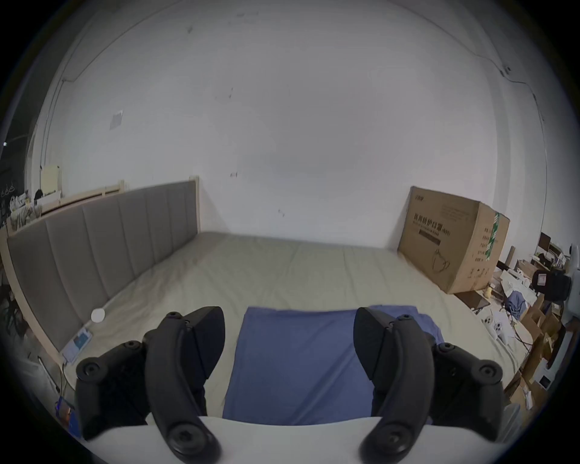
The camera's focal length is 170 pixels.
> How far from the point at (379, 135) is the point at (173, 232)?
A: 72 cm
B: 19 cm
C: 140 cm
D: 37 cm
C
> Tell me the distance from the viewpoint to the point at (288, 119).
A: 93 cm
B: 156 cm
A
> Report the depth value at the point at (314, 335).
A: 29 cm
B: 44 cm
B
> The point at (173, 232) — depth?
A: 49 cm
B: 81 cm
B
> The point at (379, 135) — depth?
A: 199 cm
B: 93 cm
B
